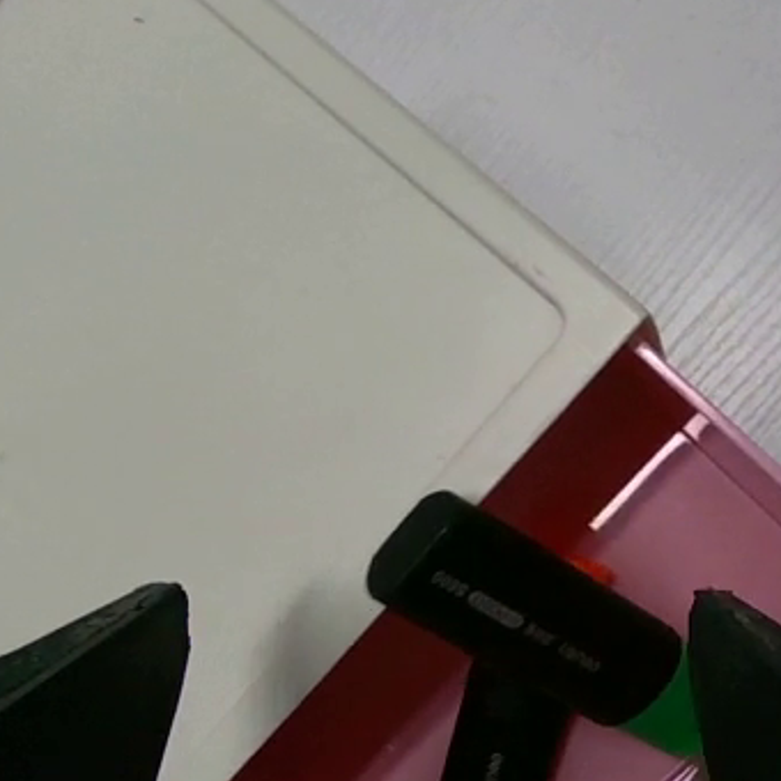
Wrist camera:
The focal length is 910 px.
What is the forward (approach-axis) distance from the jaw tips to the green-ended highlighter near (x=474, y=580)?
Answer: About 12 millimetres.
